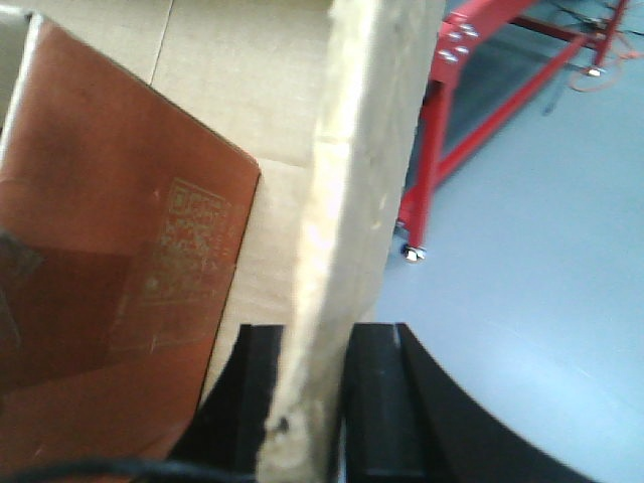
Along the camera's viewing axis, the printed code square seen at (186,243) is 24.4 centimetres out.
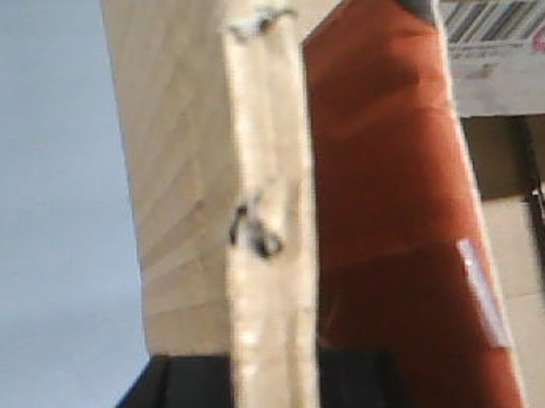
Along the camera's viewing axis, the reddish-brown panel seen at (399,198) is 17.2 centimetres out.
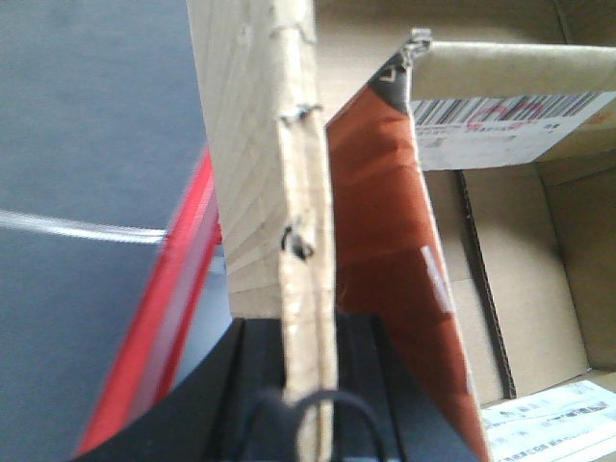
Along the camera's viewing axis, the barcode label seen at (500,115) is 22.8 centimetres out.
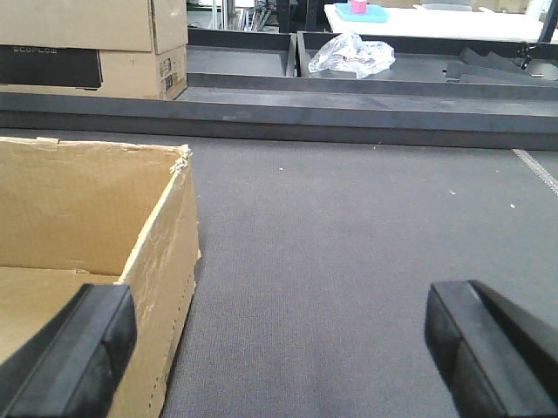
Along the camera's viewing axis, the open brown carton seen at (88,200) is 47.4 centimetres out.
